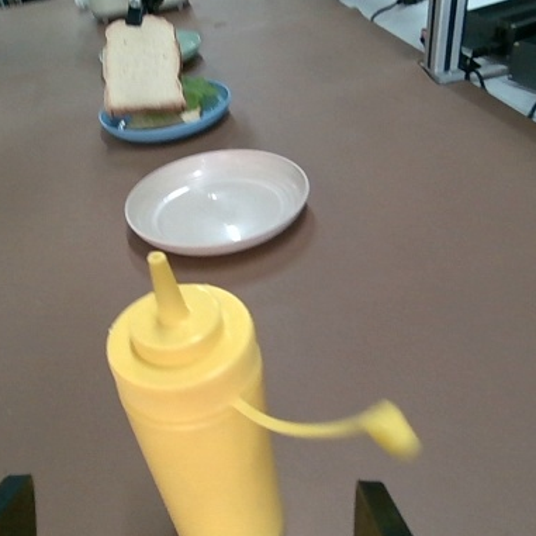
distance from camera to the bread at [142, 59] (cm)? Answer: 73.8 cm
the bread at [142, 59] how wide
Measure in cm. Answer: 10.5 cm
